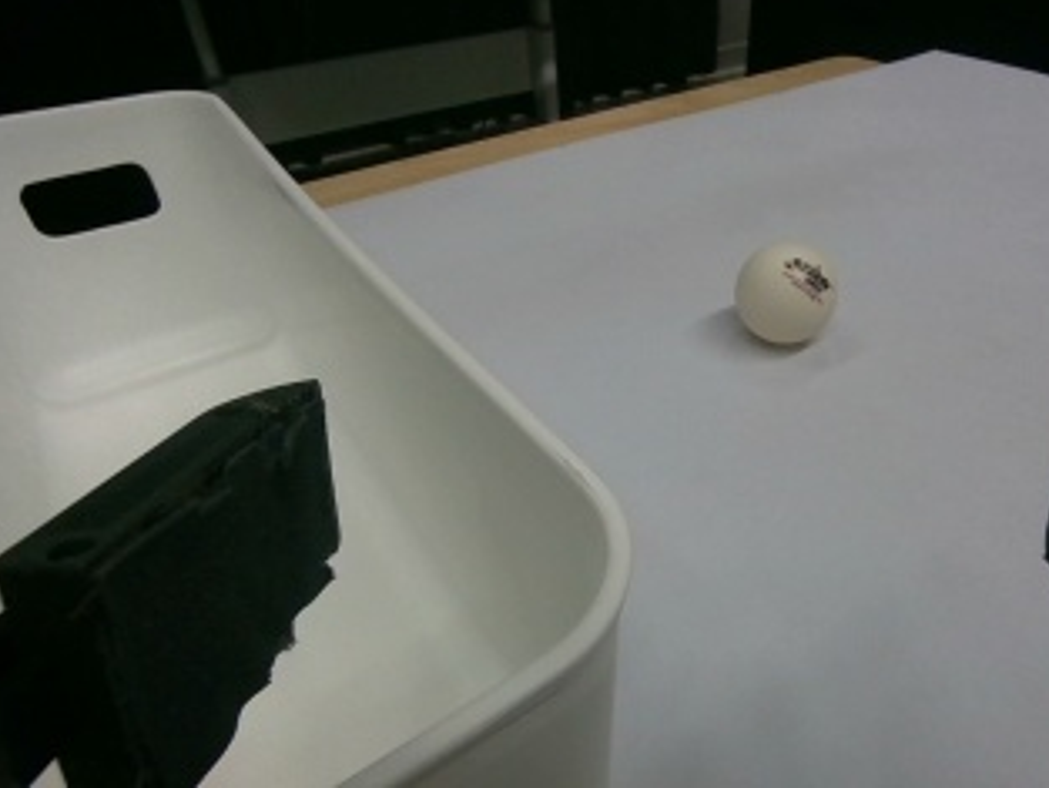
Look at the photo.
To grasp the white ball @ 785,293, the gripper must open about 1.5 in.
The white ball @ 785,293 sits 10.7 in from the camera.
